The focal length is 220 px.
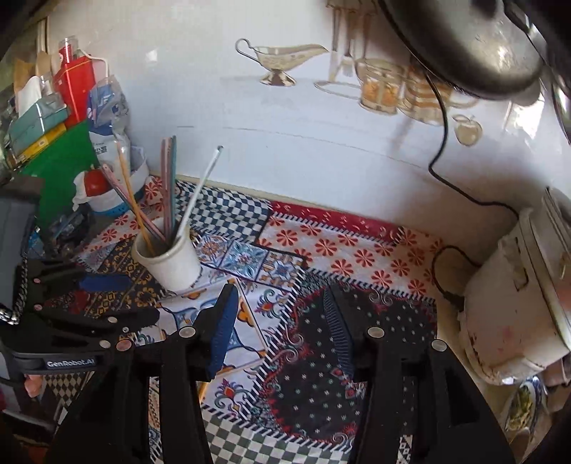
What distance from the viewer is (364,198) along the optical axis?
13.73 inches

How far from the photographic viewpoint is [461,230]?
11.78 inches

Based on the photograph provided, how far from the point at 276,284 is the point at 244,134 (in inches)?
10.01

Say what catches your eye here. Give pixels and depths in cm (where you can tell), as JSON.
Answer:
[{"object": "red canister", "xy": [75, 86]}, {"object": "white appliance", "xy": [513, 286]}, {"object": "black cord", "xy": [445, 125]}, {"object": "dark pan", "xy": [463, 43]}, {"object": "cup", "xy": [171, 264], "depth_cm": 27.4}]

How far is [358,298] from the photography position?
1.052 ft

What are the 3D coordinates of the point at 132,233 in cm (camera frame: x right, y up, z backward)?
(-32.0, 0.5, -40.5)

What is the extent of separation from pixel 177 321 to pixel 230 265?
5.04 inches

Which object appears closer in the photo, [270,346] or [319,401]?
[319,401]

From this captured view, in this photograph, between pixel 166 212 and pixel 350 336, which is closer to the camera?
pixel 350 336

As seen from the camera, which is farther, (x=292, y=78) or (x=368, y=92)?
(x=292, y=78)

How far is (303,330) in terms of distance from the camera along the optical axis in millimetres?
289

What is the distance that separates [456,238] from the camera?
1.034 ft

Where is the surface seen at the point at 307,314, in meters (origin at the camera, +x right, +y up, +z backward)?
(0.042, -0.115, -0.305)

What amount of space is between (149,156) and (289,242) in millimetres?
409

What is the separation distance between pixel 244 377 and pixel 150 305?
18.7 cm

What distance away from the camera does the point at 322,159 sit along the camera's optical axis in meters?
0.328

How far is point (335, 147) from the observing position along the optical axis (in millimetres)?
306

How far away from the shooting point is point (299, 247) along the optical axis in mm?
387
